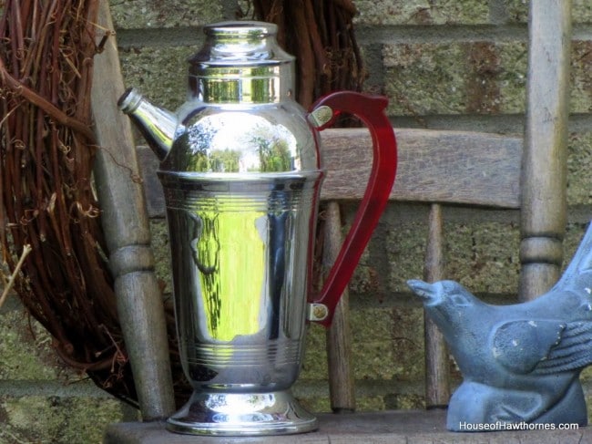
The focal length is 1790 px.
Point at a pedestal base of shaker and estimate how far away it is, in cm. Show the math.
Location: (241, 415)
Edge pixels: (167, 420), (312, 415)
Apparent span = sqrt((312 - 167)**2 + (420 - 415)**2) = 145 px
True span ~ 10.8 cm
Distance = focal length * true span / apparent span = 1790 * 10.8 / 145 = 133.3 cm
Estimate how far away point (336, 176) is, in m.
1.484
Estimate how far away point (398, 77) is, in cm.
163.1
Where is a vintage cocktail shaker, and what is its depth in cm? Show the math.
Location: (250, 226)
Edge pixels: (247, 434), (254, 22)
Apparent span = sqrt((254 - 247)**2 + (434 - 22)**2) = 412 px
True span ~ 30.3 cm
Distance = focal length * true span / apparent span = 1790 * 30.3 / 412 = 131.6 cm
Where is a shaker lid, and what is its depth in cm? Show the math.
Location: (240, 65)
Edge pixels: (189, 67), (293, 63)
Apparent span = sqrt((293 - 189)**2 + (67 - 63)**2) = 104 px
True span ~ 7.6 cm
Distance = focal length * true span / apparent span = 1790 * 7.6 / 104 = 130.8 cm
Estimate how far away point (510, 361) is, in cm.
127.6
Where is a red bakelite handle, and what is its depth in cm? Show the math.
Location: (372, 188)
Edge pixels: (329, 325), (374, 97)
Apparent span = sqrt((374 - 329)**2 + (325 - 97)**2) = 232 px
True span ~ 17.7 cm
Distance = focal length * true span / apparent span = 1790 * 17.7 / 232 = 136.6 cm
